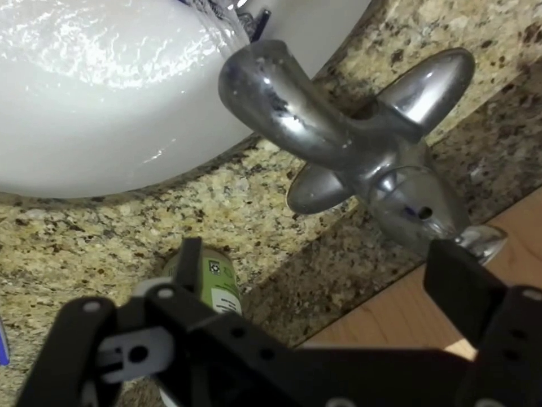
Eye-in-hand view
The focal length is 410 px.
**Question:** what is distance between the curved faucet near 297,121 and the surface at 251,330
A) 36.3 cm
B) 21.4 cm
C) 12.7 cm
D) 61.6 cm
**Answer:** C) 12.7 cm

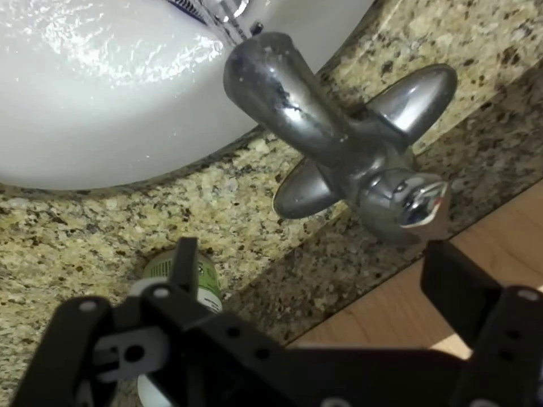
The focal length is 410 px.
**Question:** what is distance between the small curved faucet near 348,138 and the surface at 163,55
A) 23.2 cm
B) 47.5 cm
**Answer:** A) 23.2 cm

